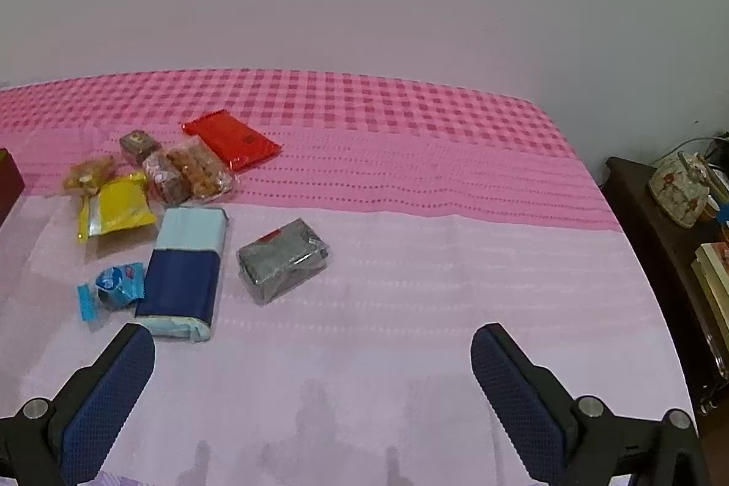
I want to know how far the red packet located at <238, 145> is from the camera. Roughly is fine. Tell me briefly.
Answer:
38cm.
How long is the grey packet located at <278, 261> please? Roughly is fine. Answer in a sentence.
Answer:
I'd guess 6cm.
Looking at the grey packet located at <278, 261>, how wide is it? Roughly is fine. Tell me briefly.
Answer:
The grey packet located at <278, 261>: about 4cm.
